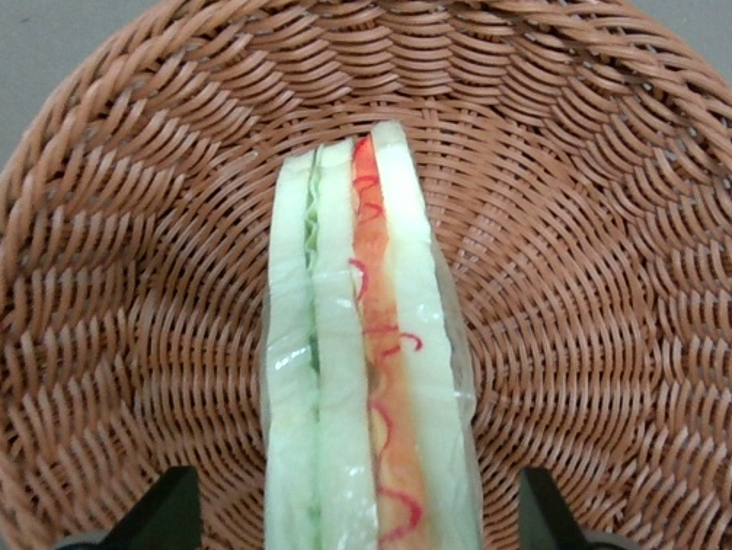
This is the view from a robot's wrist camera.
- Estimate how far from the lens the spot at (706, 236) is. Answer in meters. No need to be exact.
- 0.19 m.
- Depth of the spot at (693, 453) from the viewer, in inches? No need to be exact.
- 8 in.
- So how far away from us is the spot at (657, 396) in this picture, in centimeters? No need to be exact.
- 23 cm.
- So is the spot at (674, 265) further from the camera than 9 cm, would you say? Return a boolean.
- True
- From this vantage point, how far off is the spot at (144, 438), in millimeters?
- 240 mm.
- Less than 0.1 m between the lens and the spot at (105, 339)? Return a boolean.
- False
